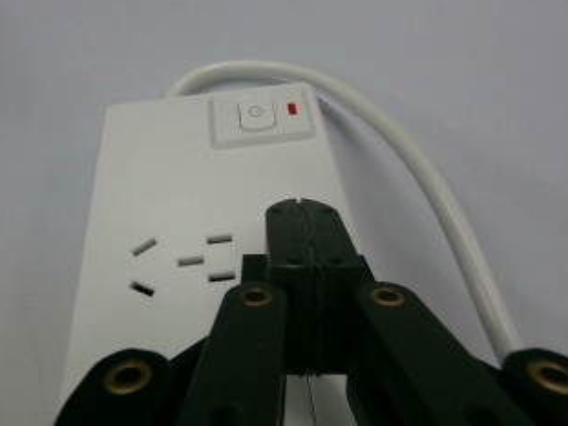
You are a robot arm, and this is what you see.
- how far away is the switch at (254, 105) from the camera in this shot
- 5.9 inches
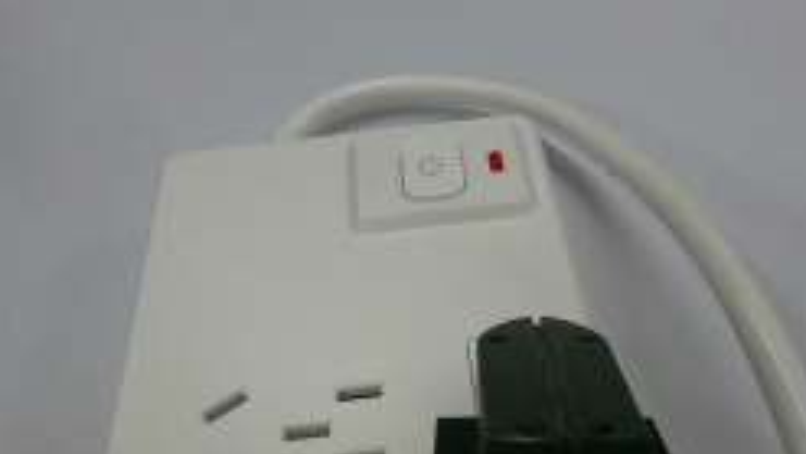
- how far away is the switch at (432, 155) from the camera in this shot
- 6.0 inches
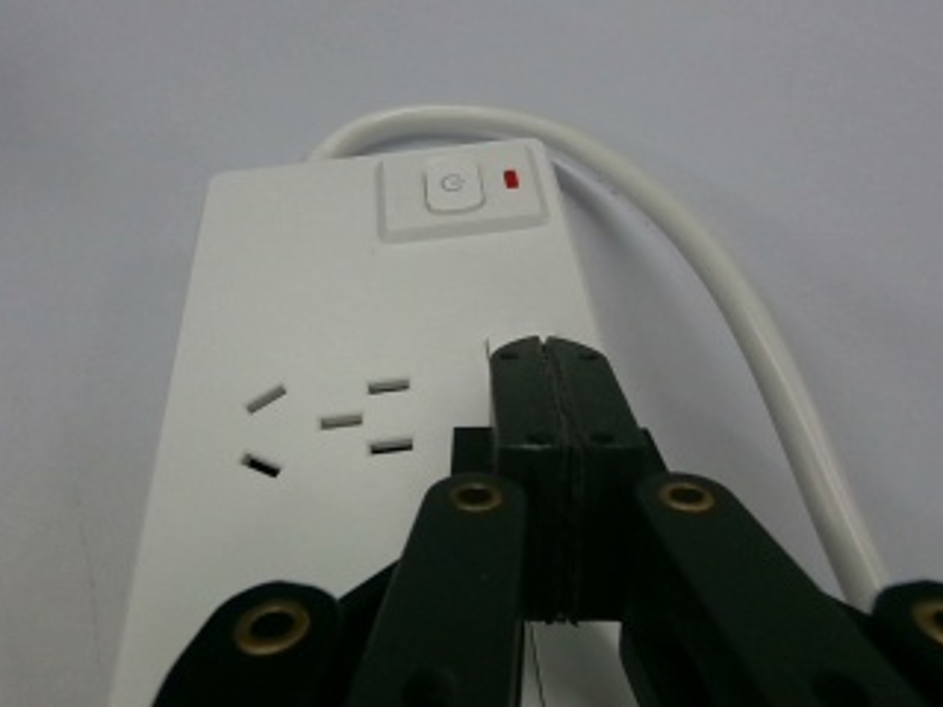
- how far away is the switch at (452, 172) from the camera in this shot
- 5.9 inches
